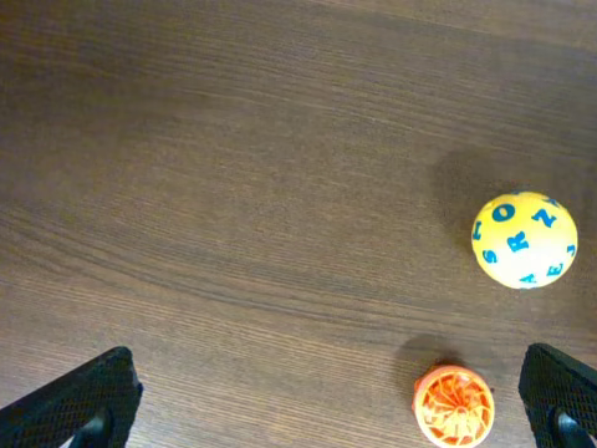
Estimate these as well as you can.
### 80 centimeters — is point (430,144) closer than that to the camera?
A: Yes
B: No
A

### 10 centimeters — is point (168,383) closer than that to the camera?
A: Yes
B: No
B

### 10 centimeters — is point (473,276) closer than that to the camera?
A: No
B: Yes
A

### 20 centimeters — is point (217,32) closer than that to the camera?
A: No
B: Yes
A

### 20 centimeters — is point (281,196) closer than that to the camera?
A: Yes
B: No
B

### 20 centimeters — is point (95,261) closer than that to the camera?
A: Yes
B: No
B

